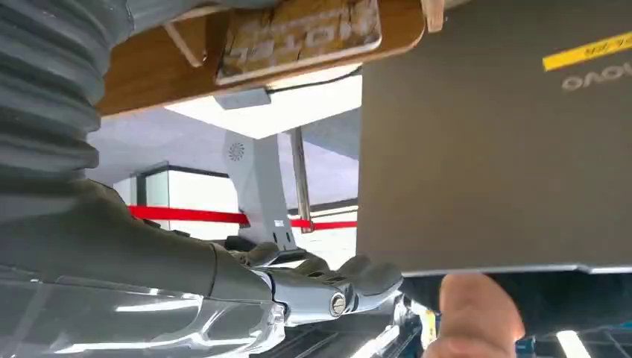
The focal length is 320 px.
**From the viewpoint of this shot, is the spot at pixel (408, 268) under 31 centimetres away?**
yes

